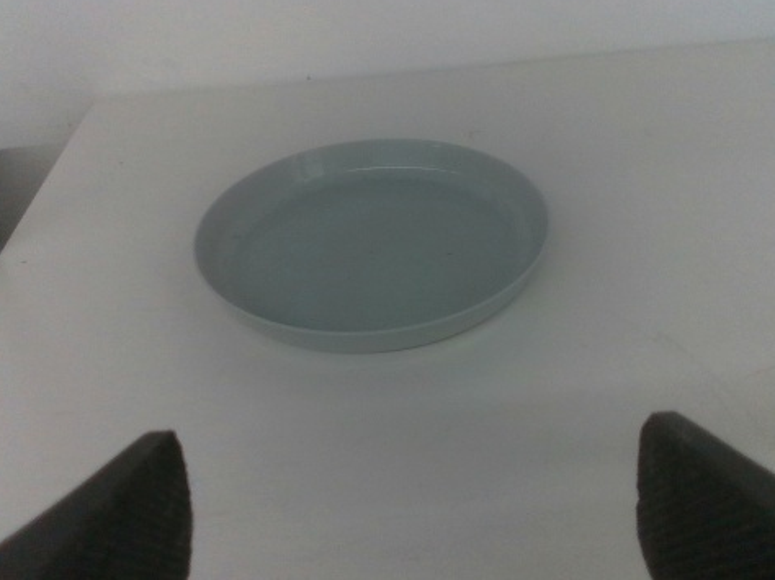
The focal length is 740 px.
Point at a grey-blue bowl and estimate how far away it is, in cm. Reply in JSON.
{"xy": [371, 242], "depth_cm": 40.7}
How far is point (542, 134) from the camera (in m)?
0.505
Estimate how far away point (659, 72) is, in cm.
58.2
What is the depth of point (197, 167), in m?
0.502
